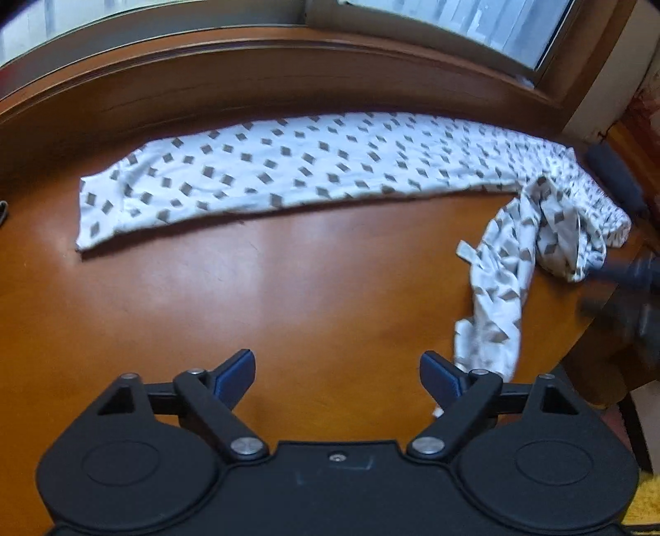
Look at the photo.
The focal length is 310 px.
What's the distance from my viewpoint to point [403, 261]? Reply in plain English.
Judging by eye, point [403, 261] is 9.5 in from the camera.
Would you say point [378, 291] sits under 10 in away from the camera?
yep
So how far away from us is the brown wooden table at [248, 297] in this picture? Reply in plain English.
From the viewpoint of this photo, the brown wooden table at [248, 297] is 7.7 in away.
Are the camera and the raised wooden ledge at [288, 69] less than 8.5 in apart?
nope
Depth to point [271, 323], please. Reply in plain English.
Looking through the camera, point [271, 323] is about 7.5 in away.
